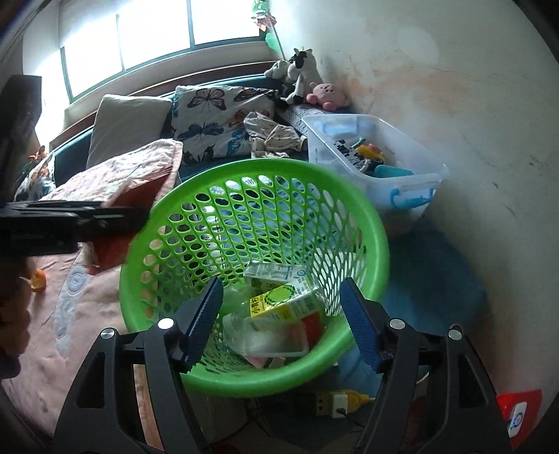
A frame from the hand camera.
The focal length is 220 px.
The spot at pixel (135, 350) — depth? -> 0.060 m
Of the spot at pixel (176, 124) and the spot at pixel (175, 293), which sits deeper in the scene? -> The spot at pixel (176, 124)
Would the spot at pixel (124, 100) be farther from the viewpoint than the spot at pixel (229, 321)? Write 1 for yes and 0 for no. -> 1
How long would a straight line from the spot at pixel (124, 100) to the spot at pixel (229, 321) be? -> 1.287 m
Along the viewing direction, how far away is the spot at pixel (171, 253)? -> 0.252 m
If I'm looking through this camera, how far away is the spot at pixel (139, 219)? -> 0.129 m
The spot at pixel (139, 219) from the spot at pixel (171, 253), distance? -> 0.136 m
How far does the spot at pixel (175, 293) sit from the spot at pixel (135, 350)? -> 0.207 m
